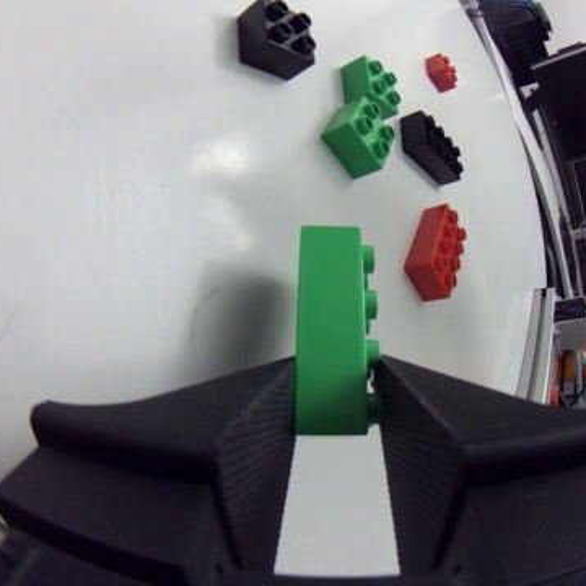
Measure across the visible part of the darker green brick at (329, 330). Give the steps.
True size ≈ 2.1 cm
Endpoints: (297, 330), (368, 330)
Size in the image = 368 − 297 = 71 px
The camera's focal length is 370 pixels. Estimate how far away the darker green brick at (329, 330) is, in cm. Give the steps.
Depth = focal length × true size / size in the image = 370 × 2.1 / 71 = 10.9 cm
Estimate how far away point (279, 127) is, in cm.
16.0
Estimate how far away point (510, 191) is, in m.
0.56
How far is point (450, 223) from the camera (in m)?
0.25
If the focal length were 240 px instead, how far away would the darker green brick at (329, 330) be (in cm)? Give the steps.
Depth = focal length × true size / size in the image = 240 × 2.1 / 71 = 7.1 cm
